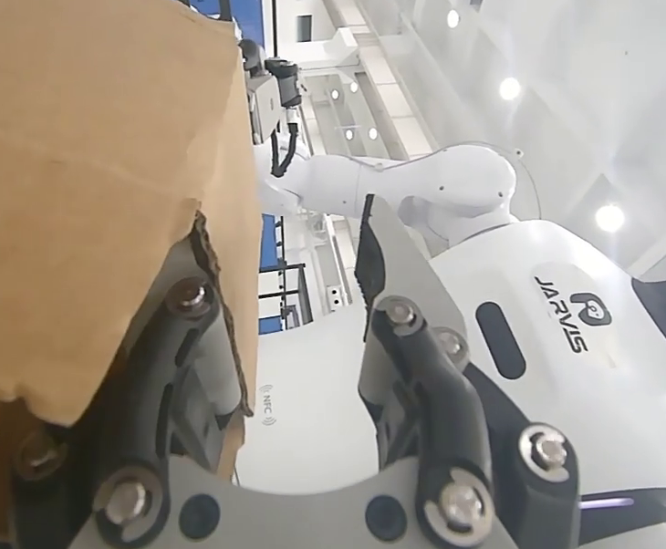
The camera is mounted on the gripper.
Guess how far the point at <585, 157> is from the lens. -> 444 centimetres
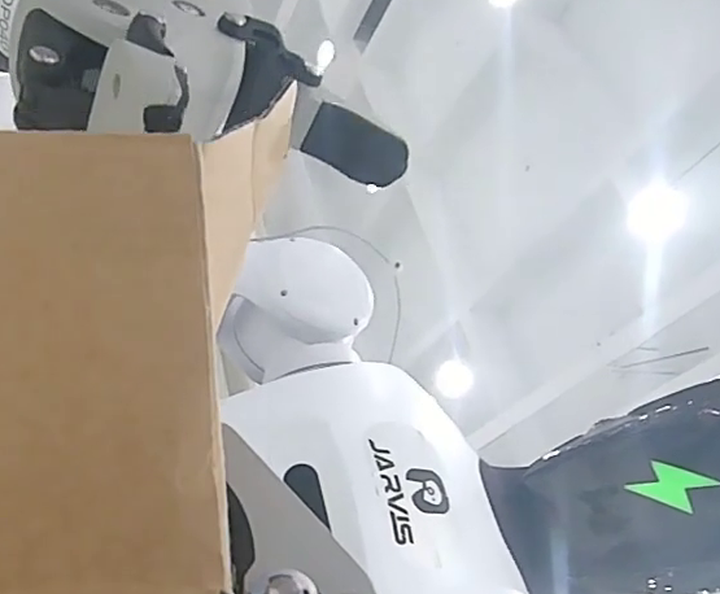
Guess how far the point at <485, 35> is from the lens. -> 523 centimetres
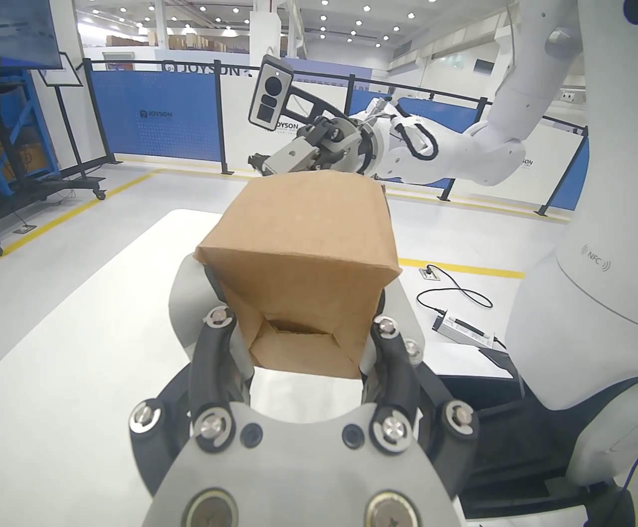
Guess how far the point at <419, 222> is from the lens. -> 243 centimetres
